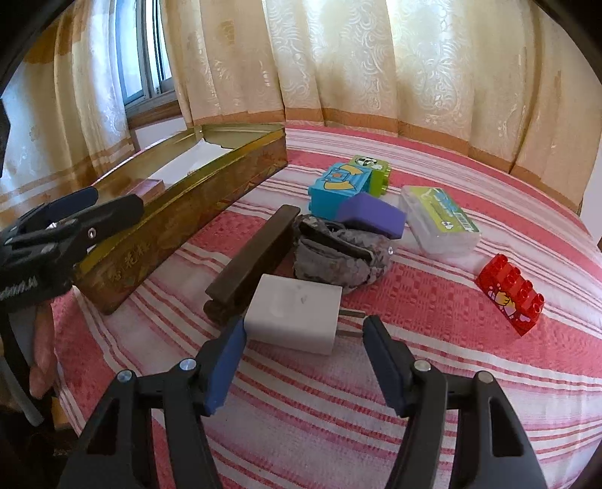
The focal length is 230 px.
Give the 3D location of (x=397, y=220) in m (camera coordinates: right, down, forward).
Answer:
(0.064, -0.026, 0.148)

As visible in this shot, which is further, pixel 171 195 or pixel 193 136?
pixel 193 136

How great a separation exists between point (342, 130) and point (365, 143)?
88 millimetres

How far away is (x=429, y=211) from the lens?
16.9cm

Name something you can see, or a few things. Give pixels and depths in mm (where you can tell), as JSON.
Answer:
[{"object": "grey pouch", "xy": [340, 255], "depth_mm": 130}, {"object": "white charger", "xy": [295, 318], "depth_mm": 113}, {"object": "striped cloth", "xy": [376, 395]}, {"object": "dark bar", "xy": [250, 263], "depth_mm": 137}]

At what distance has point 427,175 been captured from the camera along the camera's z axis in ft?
0.891

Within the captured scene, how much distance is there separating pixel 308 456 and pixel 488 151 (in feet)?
1.768

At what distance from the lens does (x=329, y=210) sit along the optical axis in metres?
0.190

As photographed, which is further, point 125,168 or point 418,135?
point 418,135

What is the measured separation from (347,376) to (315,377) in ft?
0.056

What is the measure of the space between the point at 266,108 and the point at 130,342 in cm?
52.2

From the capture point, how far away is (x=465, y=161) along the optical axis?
0.327 metres

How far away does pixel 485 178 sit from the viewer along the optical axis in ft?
0.926

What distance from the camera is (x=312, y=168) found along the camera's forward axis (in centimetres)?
27.9

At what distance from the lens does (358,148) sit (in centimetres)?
33.3

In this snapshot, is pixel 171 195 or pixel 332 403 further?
pixel 171 195

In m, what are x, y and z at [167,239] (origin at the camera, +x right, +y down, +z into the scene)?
(-0.116, -0.016, 0.172)

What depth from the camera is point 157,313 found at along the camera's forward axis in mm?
139
